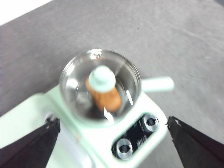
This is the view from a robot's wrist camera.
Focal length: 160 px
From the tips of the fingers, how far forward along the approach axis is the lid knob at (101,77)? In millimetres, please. 152 millimetres
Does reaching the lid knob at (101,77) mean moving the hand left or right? left
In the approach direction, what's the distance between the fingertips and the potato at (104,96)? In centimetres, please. 17.2 centimetres
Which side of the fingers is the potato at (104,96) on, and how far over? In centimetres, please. left by 2.0 centimetres
